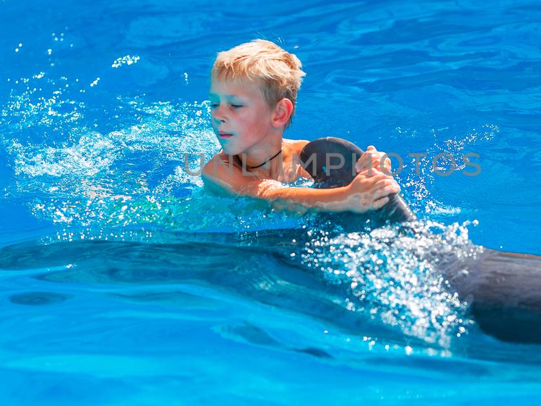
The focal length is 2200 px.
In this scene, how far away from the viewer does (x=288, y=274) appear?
8.59 m

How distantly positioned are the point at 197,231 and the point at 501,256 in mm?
1802

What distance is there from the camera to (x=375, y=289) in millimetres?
8250

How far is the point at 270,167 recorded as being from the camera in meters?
10.1

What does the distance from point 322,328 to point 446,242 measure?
90 centimetres

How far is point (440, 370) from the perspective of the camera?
7.34 metres

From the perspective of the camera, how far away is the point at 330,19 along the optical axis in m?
14.9

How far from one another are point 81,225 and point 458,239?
2013 millimetres

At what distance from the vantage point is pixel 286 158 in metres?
10.2

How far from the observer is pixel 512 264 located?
8047 mm

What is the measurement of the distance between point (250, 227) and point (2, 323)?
1.66 m

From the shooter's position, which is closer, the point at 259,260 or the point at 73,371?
the point at 73,371

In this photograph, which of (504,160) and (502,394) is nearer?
(502,394)

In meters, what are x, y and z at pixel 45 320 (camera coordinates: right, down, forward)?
(-0.84, 0.44, 8.21)

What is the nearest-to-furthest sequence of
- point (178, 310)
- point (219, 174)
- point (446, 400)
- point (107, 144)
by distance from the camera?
point (446, 400)
point (178, 310)
point (219, 174)
point (107, 144)

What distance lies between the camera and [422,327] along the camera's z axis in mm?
7787

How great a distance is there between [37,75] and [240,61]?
4.44 meters

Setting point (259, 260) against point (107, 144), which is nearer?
point (259, 260)

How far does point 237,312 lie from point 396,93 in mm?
4801

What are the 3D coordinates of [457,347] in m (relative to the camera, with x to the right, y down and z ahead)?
(0.64, 0.50, 7.57)

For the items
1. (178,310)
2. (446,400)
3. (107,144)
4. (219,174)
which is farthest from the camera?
(107,144)

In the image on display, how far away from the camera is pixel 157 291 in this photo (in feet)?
28.1

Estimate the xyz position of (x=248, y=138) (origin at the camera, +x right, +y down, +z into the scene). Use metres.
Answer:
(-0.10, -0.29, 9.68)
